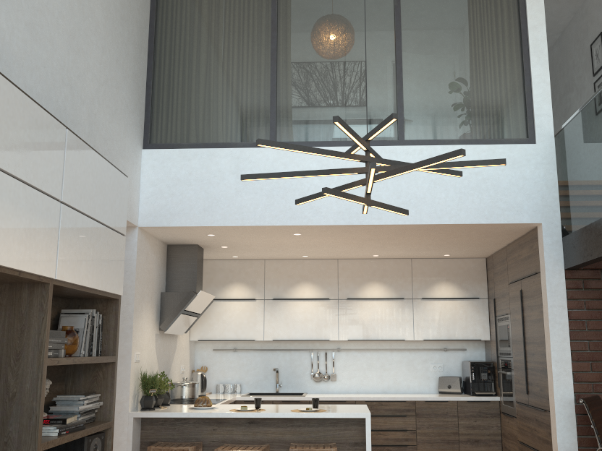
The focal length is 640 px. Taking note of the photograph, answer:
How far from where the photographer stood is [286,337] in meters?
7.38

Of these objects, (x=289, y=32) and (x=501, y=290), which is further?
(x=501, y=290)

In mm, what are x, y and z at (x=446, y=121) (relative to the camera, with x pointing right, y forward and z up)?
(1282, 5647, 917)

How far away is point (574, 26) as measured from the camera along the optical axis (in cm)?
825

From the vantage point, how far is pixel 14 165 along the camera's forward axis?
9.09 feet

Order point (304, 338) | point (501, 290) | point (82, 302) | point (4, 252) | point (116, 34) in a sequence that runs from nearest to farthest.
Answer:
point (4, 252) < point (82, 302) < point (116, 34) < point (501, 290) < point (304, 338)

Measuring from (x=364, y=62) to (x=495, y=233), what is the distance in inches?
77.4

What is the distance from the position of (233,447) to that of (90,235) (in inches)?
93.8

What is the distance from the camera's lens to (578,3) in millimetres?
7969

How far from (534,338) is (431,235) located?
1.28 meters

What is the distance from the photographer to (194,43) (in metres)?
5.93

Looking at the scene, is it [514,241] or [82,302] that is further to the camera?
[514,241]

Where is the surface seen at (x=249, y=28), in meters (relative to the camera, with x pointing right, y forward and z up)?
(-0.48, 5.93, 1.82)

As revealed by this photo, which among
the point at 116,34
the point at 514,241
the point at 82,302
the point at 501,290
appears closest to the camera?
the point at 82,302

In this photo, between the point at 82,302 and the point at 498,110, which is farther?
the point at 498,110

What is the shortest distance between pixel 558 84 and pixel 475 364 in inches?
168

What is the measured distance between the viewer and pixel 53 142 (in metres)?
3.16

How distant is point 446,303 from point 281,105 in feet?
10.3

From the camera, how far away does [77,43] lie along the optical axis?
4312 millimetres

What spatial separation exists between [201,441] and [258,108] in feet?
9.60

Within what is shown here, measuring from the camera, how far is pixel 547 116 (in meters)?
5.55

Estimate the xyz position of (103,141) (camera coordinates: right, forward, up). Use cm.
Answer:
(-146, 479, 62)

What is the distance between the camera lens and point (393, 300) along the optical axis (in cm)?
739
